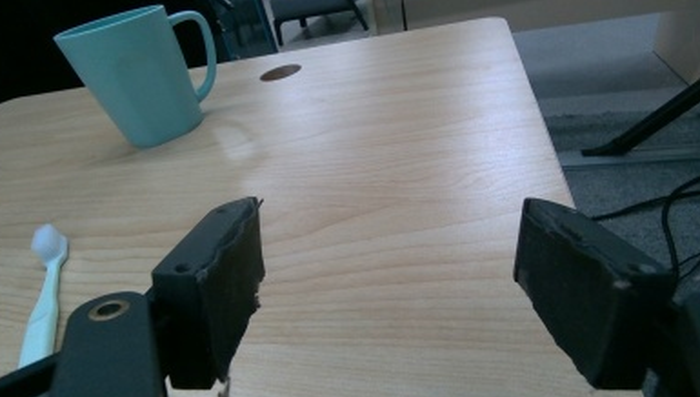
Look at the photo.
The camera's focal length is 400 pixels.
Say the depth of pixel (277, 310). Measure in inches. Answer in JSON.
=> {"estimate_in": 6.7}
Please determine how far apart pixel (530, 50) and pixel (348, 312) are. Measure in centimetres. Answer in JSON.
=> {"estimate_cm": 233.2}
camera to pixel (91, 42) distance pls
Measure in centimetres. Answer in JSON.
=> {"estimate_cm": 29.6}
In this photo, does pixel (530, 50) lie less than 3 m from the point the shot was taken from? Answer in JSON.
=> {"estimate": true}
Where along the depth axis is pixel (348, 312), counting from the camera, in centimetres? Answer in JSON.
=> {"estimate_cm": 16.1}
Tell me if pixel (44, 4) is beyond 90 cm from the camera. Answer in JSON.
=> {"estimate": true}
